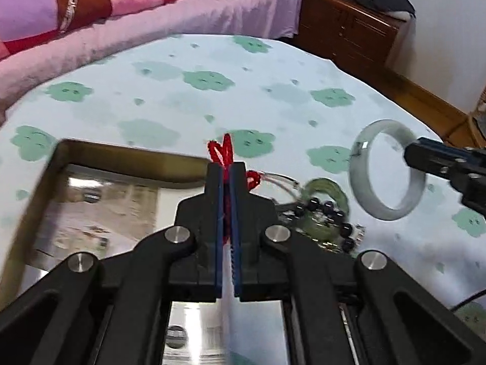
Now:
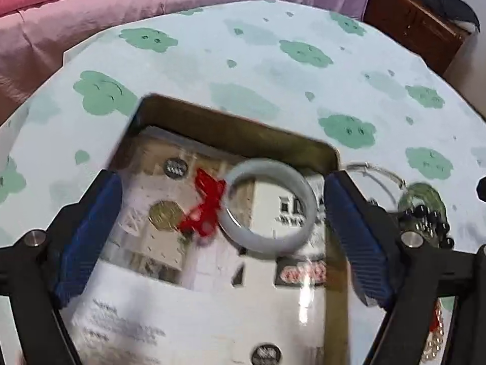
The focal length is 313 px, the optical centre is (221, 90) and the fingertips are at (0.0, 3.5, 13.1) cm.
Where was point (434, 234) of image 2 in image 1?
[328, 223]
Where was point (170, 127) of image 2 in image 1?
[84, 163]
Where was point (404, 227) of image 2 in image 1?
[290, 221]
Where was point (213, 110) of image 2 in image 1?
[111, 145]
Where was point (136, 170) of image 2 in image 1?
[62, 199]
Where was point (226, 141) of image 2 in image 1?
[128, 168]
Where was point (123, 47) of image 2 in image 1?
[48, 101]
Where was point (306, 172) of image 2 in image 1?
[199, 184]
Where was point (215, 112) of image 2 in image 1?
[113, 146]
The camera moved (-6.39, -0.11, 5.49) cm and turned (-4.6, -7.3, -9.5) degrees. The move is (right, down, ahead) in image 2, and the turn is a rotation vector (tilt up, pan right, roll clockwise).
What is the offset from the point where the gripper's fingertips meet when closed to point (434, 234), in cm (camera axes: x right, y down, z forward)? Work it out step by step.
Match in image 1: (328, 223)
Lens distortion: too large to triangulate
Estimated depth ≈ 19.1 cm
Right of the camera ≈ 17.4 cm
Down from the camera ≈ 11.7 cm
From the fingertips = (right, down, depth) − fingertips = (17.4, 11.7, 19.1) − (0.0, 3.5, 13.1) = (17.4, 8.2, 6.0) cm
Is that point where the fingertips would close? no
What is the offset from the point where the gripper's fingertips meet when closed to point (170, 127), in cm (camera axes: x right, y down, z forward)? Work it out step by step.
Match in image 1: (84, 163)
Lens distortion: too large to triangulate
Estimated depth ≈ 23.9 cm
Right of the camera = (x − centre x) × depth ÷ focal length = (170 − 221) × 23.9 ÷ 313 = -3.9 cm
Down from the camera = (y − centre y) × depth ÷ focal length = (127 − 90) × 23.9 ÷ 313 = 2.8 cm
From the fingertips = (right, down, depth) − fingertips = (-3.9, 2.8, 23.9) − (0.0, 3.5, 13.1) = (-3.9, -0.7, 10.8) cm
Is that point where the fingertips would close? no
